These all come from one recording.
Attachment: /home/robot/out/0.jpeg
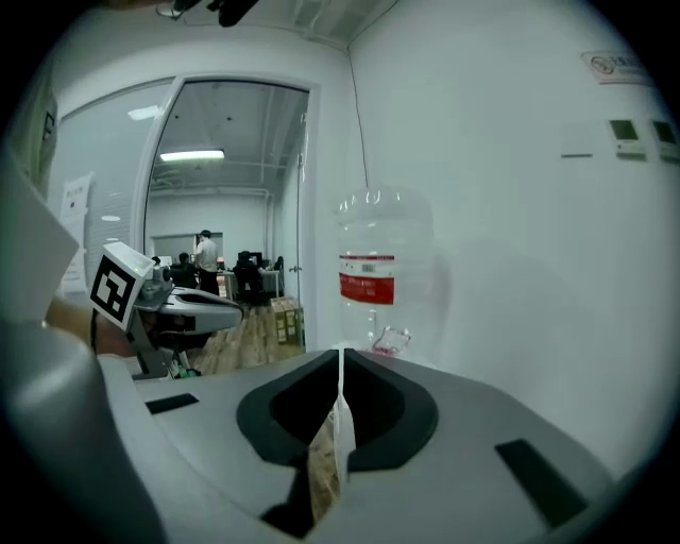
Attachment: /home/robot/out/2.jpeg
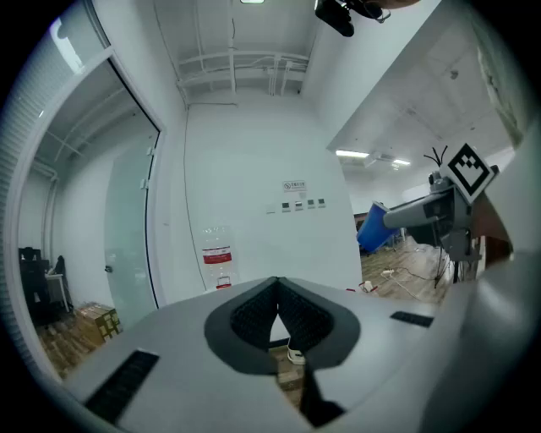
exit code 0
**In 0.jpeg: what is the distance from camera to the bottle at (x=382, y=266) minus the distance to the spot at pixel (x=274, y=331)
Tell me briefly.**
Just about -1.89 metres.

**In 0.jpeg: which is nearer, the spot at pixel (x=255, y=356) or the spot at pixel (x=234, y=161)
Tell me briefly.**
The spot at pixel (x=255, y=356), by the look of it.

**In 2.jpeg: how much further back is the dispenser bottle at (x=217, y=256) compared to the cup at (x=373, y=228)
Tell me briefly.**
It's 0.60 metres farther away.

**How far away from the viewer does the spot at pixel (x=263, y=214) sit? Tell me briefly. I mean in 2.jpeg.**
It's 1.20 metres away.

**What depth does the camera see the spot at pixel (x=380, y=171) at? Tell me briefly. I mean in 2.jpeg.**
About 3.87 metres from the camera.

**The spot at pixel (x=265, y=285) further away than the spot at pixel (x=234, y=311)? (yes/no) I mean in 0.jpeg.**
Yes

